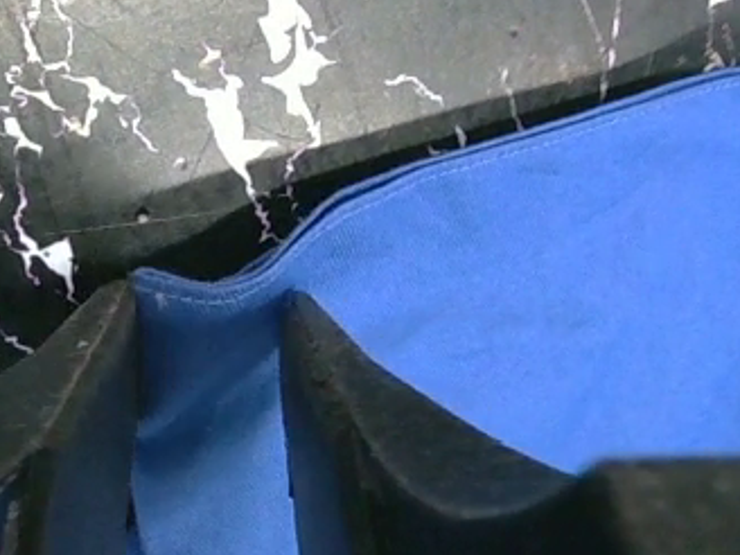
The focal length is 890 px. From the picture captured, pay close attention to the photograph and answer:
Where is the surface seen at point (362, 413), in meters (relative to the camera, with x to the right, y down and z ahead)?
(-0.001, 0.014, 0.093)

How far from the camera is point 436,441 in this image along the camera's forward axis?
0.09 metres

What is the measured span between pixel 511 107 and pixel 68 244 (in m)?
0.09

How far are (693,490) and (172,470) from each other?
0.12 m

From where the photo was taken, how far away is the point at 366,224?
15.2 centimetres

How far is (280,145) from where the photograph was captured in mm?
153

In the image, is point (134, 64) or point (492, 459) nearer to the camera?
point (492, 459)

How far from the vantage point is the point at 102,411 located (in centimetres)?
9.8

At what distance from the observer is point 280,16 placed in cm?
14.6

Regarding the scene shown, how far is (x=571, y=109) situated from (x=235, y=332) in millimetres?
86

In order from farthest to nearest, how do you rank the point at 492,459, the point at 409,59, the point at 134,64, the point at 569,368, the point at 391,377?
the point at 569,368, the point at 409,59, the point at 134,64, the point at 391,377, the point at 492,459

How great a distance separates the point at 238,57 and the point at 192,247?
0.03 m

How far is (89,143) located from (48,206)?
12mm

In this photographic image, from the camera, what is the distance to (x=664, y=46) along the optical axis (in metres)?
0.19

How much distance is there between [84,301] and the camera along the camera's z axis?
0.468 feet

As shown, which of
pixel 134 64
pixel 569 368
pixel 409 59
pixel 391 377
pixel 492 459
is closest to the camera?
pixel 492 459

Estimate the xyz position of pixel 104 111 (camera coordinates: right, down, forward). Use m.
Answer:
(-0.042, -0.026, 0.135)

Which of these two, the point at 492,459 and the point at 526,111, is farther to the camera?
the point at 526,111

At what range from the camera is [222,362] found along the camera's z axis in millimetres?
144

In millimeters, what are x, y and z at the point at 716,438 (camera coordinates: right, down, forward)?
(74, 35, 211)

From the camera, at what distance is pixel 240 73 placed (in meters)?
0.14

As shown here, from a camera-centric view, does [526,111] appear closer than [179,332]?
No
